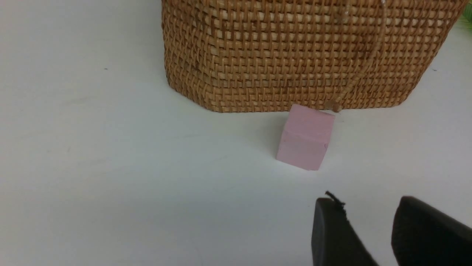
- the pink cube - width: 3.4 cm
